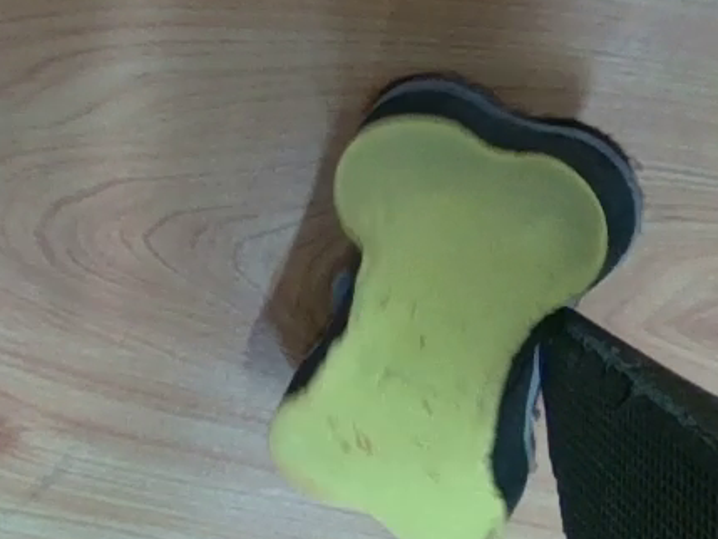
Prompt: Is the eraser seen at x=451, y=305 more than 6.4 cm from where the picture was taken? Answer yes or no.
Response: Yes.

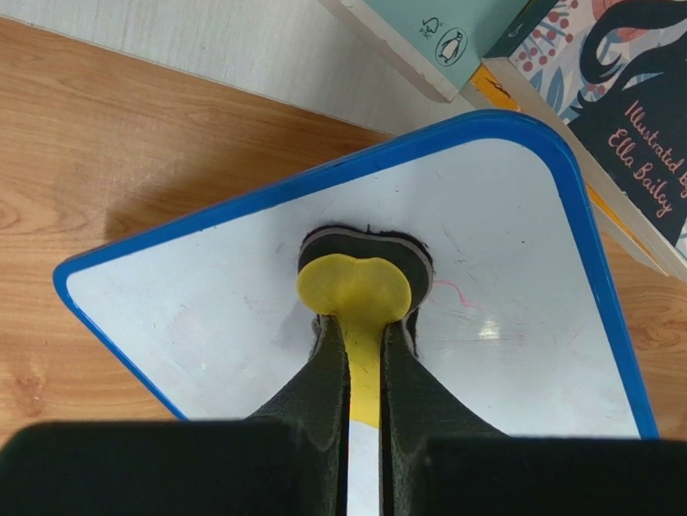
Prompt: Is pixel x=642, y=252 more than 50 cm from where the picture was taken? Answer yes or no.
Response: No.

